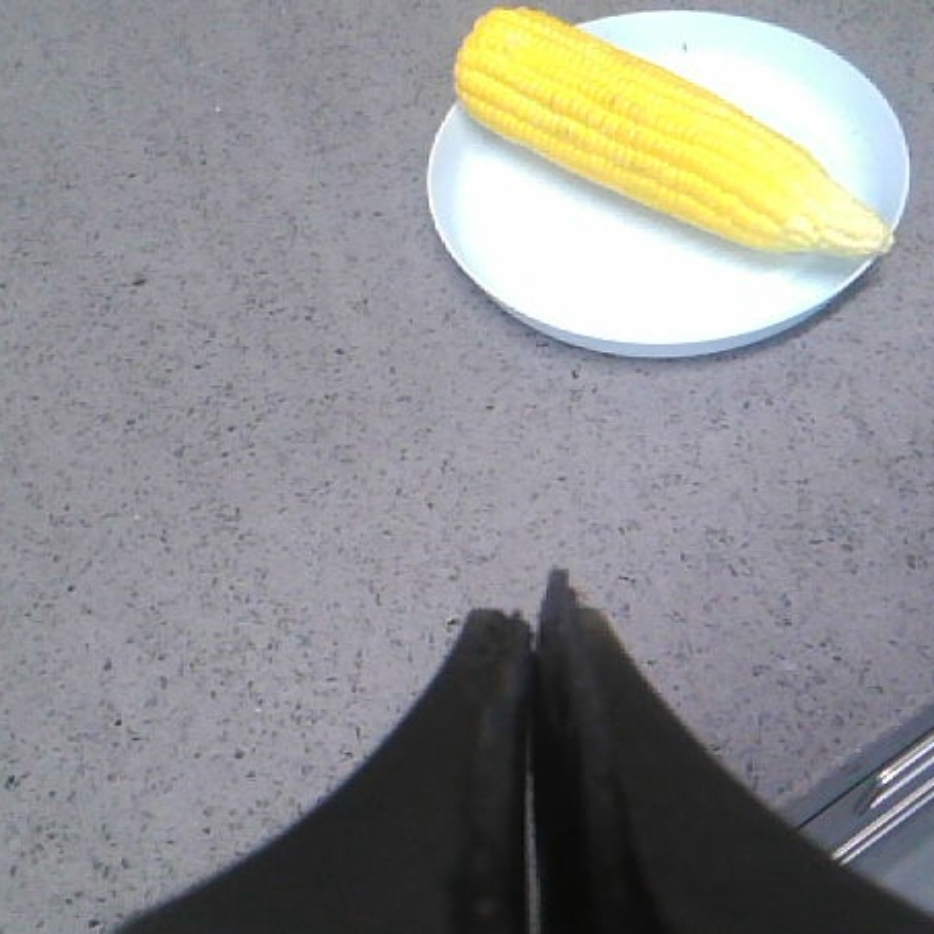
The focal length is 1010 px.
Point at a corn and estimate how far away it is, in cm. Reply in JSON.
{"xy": [634, 128], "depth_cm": 36.2}
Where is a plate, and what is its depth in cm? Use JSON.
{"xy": [588, 267], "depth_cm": 38.2}
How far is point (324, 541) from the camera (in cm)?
33.4
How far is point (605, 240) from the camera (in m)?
0.390
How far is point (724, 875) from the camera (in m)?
0.067
